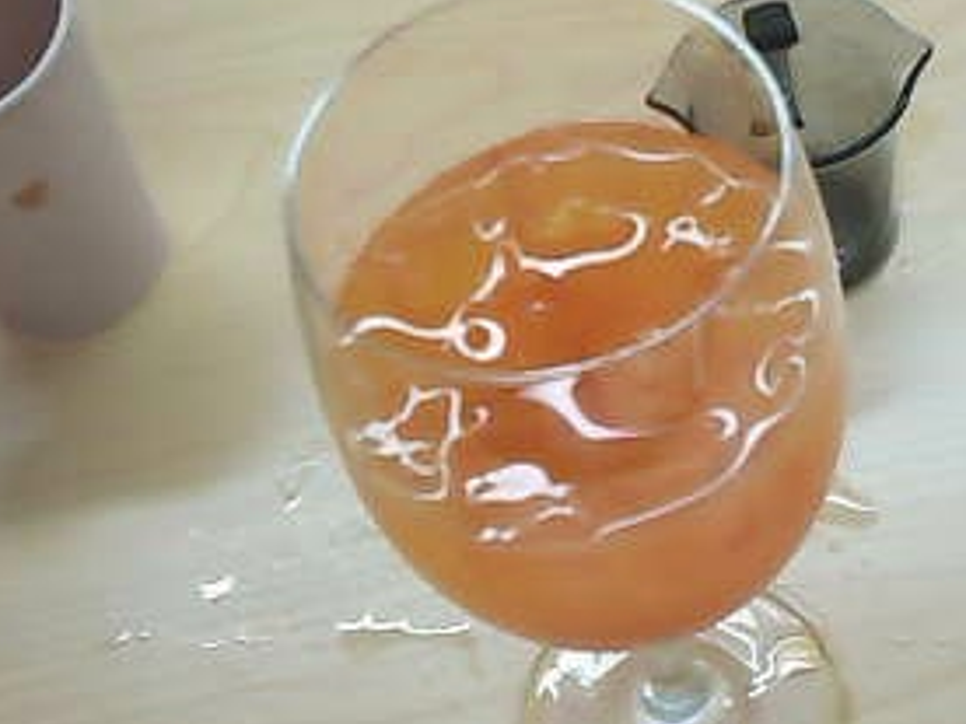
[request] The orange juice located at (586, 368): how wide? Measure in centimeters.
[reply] 7 cm
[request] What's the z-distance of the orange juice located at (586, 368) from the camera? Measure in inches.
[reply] 8 in
